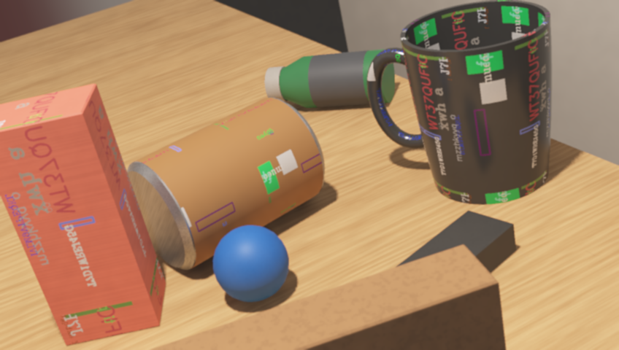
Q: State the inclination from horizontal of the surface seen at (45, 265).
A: roughly 90°
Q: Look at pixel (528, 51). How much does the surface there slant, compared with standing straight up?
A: roughly 1°
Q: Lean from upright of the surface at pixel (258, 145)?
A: roughly 45°
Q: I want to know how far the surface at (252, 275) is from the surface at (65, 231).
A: roughly 10.1 cm
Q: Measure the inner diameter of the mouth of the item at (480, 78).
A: roughly 8.3 cm
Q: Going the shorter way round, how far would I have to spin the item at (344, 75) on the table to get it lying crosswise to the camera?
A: roughly 18°
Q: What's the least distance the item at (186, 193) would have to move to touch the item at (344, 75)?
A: roughly 11.0 cm
